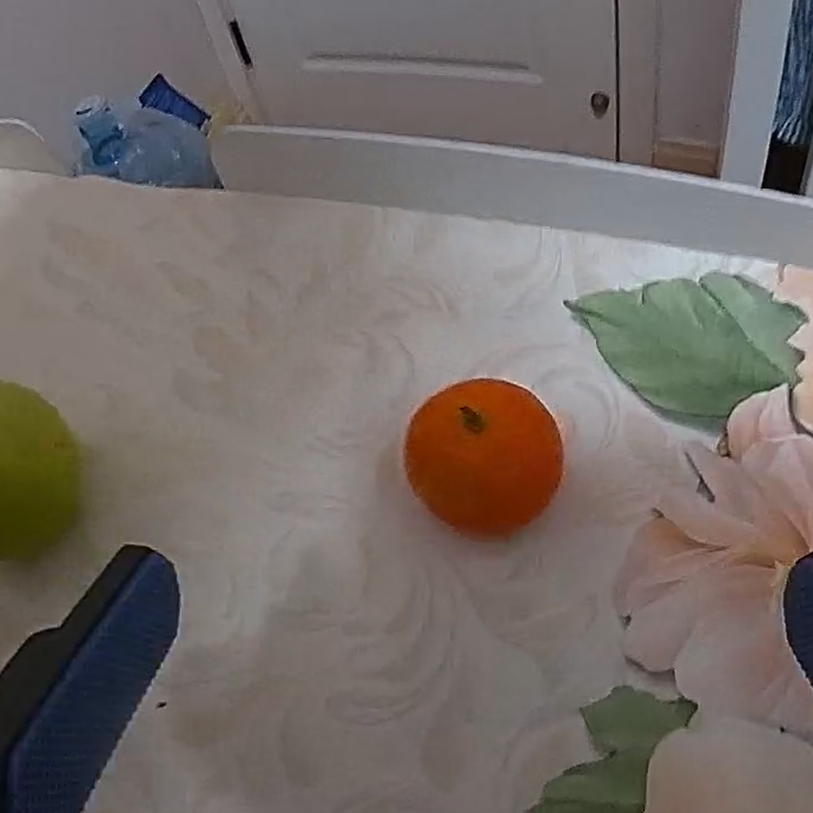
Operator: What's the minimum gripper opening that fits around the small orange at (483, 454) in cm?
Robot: approximately 4cm
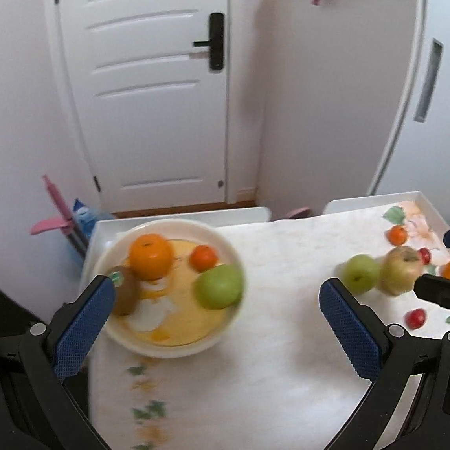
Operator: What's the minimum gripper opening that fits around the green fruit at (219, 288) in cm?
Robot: approximately 6cm
